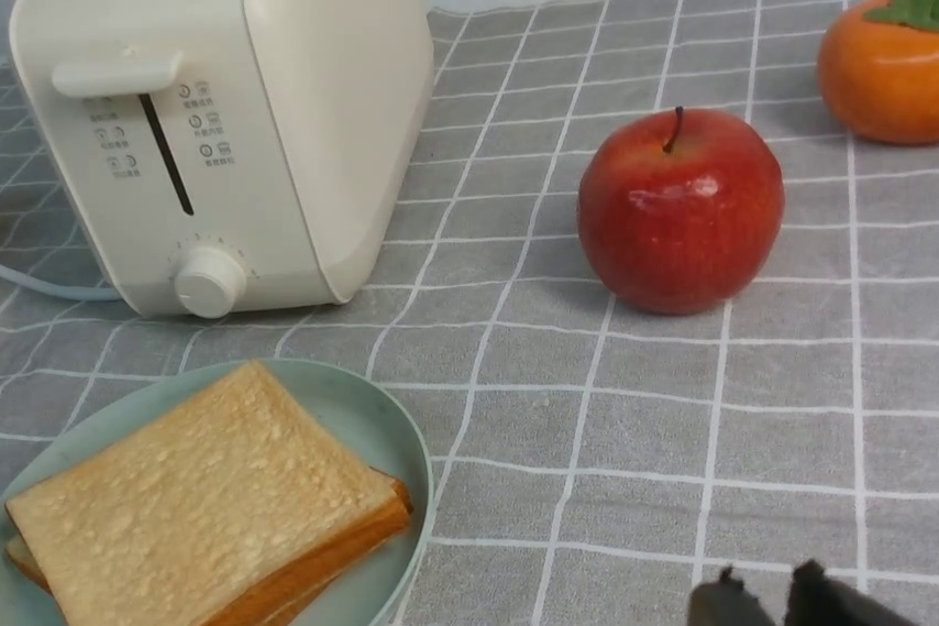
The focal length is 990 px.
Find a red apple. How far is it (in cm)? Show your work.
Pixel: (683, 177)
Edge pixels: (577, 206), (782, 215)
Apparent size = √((782 - 577)² + (215 - 206)²) = 205 px
Actual size ≈ 7.8 cm
Depth = focal length × actual size / apparent size = 990 × 7.8 / 205 = 37.7 cm
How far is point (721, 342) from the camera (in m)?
0.406
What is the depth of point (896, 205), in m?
0.440
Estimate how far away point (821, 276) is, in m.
0.419
